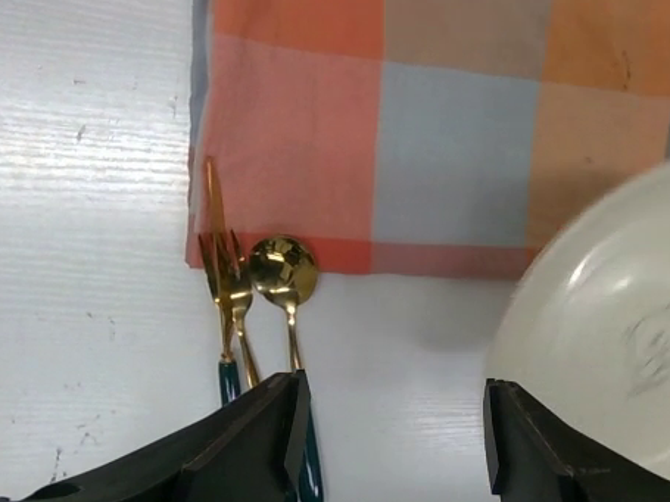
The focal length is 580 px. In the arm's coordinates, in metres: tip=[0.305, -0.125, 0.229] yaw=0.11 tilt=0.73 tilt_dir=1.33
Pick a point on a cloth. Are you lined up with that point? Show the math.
Cloth: pixel (417, 121)
Going straight down, the gripper lands at: (305, 287)
Offset right in the image ~ 0.070 m
Offset up in the image ~ 0.097 m
Image right, in the arm's axes = (cos(yaw), sin(yaw)) = (cos(0.11), sin(0.11)) = (0.994, 0.110)
Image up, in the arm's axes = (-sin(yaw), cos(yaw)) = (-0.110, 0.994)
Move = offset right * image right + offset up * image up = 0.070 * (0.994, 0.110) + 0.097 * (-0.110, 0.994) = (0.059, 0.104) m
New position = tip + move = (0.305, -0.125) + (0.059, 0.104) = (0.364, -0.021) m
Distance to move = sqrt(0.059**2 + 0.104**2) = 0.120 m
Lined up (within 0.02 m)? 0.120 >= 0.02, so no
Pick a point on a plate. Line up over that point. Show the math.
Plate: pixel (656, 327)
Going straight down, the gripper lands at: (305, 287)
Offset right in the image ~ 0.158 m
Offset up in the image ~ -0.010 m
Image right, in the arm's axes = (cos(yaw), sin(yaw)) = (cos(0.11), sin(0.11)) = (0.994, 0.110)
Image up, in the arm's axes = (-sin(yaw), cos(yaw)) = (-0.110, 0.994)
Move = offset right * image right + offset up * image up = 0.158 * (0.994, 0.110) + (-0.010) * (-0.110, 0.994) = (0.158, 0.007) m
New position = tip + move = (0.305, -0.125) + (0.158, 0.007) = (0.463, -0.118) m
Distance to move = sqrt(0.158**2 + 0.007**2) = 0.158 m
Already lined up (within 0.02 m)? 0.158 >= 0.02, so no
